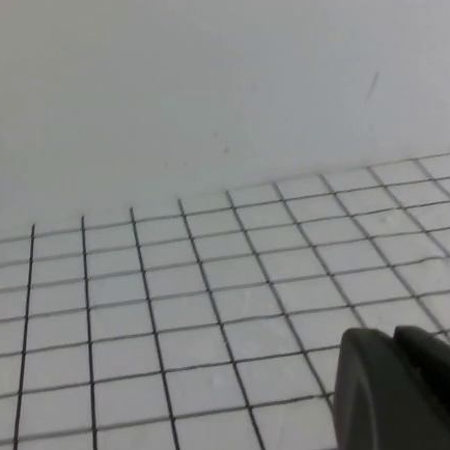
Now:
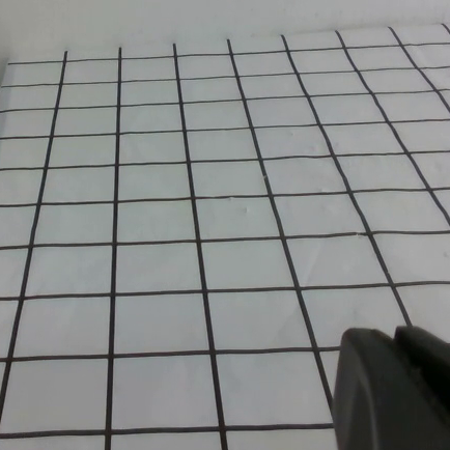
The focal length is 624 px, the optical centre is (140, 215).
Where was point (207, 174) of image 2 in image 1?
[172, 346]
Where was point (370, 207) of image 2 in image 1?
[320, 368]
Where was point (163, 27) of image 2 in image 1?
[119, 196]
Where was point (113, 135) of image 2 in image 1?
[82, 312]
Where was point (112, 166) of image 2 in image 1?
[84, 346]
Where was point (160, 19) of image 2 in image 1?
[116, 190]
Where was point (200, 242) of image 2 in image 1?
[170, 421]
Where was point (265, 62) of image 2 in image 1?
[214, 221]
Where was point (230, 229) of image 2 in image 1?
[197, 404]
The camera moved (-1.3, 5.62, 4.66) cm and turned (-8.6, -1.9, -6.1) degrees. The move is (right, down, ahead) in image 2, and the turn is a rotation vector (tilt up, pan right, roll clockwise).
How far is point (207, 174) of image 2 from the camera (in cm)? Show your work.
Same point in image 1: (172, 346)
Lens distortion: small
Without the rotation = (172, 346) rotated by (8.6, 1.9, 6.1) degrees = (183, 255)
Disparity in y = 255 - 174 = 81 px
Pixels from centre = 255 - 215 = 40 px
Depth = (focal length * move down - pixels from centre * move ahead) / disparity = (624 * 5.62 - 40 * 4.66) / 81 = (3506.88 - 186.4) / 81 = 3320.48 / 81 = 41.0 cm
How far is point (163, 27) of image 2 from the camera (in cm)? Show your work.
Same point in image 1: (119, 196)
Lens distortion: small
Without the rotation = (119, 196) rotated by (8.6, 1.9, 6.1) degrees = (147, 100)
Disparity in y = 100 - 27 = 73 px
Pixels from centre = 100 - 215 = -115 px
Depth = (focal length * move down - pixels from centre * move ahead) / disparity = (624 * 5.62 - (-115) * 4.66) / 73 = (3506.88 - (-535.9)) / 73 = 4042.78 / 73 = 55.4 cm
